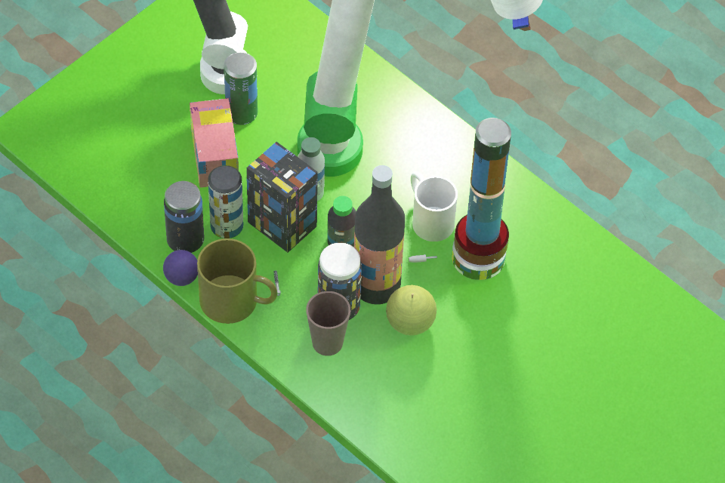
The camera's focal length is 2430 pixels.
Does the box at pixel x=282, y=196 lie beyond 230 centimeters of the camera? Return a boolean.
true
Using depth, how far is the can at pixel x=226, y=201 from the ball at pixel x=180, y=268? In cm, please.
13
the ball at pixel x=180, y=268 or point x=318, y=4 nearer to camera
ball at pixel x=180, y=268
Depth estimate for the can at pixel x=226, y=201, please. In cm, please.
379
